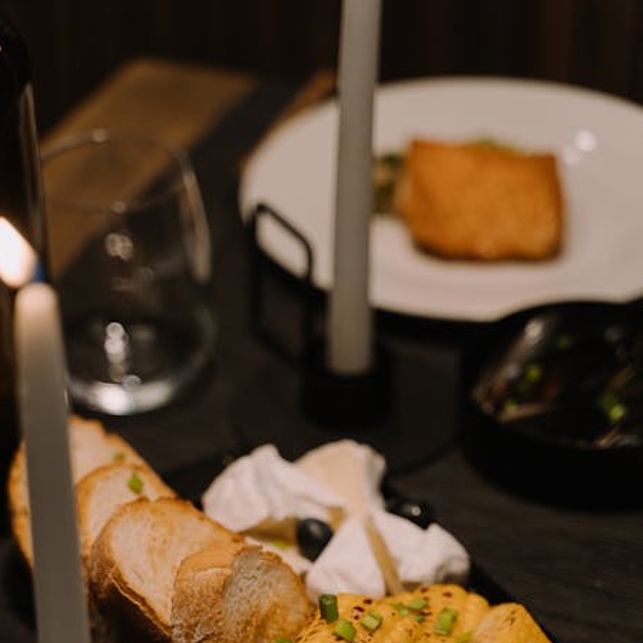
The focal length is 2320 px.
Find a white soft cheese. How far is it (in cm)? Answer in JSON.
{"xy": [268, 494], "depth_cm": 90.1}
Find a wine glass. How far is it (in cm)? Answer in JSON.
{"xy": [129, 269], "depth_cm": 105.5}
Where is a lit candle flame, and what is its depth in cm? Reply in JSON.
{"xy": [10, 252], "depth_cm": 63.2}
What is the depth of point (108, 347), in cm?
106.6
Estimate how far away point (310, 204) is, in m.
1.185
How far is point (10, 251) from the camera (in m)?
0.632
